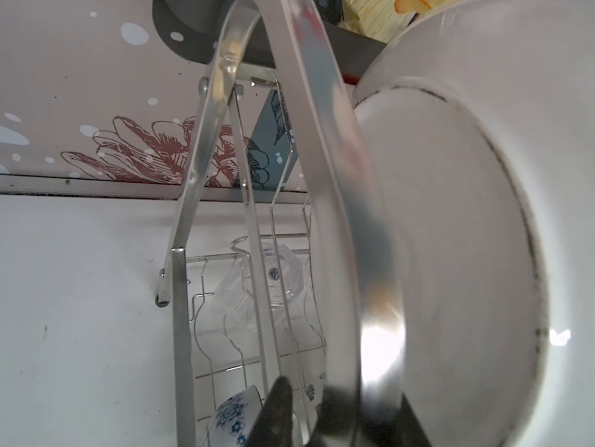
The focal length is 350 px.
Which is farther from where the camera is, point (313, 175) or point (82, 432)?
point (82, 432)

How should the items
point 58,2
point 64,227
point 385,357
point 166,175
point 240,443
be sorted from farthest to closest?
point 166,175 > point 64,227 > point 58,2 > point 240,443 > point 385,357

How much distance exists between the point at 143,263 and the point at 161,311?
0.199 feet

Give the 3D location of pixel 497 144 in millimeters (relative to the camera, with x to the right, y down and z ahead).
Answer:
(53, -19, 86)

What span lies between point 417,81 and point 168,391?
0.408m

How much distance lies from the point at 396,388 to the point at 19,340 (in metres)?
0.431

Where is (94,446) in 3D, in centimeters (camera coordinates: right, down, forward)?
(-18.8, 19.4, 37.3)

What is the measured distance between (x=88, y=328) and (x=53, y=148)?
203 mm

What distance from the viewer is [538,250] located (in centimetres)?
7.9

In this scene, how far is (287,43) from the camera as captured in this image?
0.091m

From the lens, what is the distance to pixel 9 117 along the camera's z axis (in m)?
0.401

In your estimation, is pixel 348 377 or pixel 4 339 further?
pixel 4 339

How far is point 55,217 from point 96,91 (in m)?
0.150

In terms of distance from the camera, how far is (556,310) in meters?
0.078

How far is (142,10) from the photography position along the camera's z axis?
328 mm

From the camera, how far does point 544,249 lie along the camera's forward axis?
0.079m

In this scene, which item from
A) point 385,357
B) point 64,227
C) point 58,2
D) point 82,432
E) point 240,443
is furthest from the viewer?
point 64,227

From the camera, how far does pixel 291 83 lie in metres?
0.089

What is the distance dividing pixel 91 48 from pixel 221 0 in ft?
0.860

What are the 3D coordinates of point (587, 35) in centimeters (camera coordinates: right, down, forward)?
(7.4, -4.5, 7.9)

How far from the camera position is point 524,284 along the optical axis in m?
0.084

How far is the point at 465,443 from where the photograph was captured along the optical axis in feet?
0.342

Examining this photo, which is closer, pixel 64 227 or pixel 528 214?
pixel 528 214
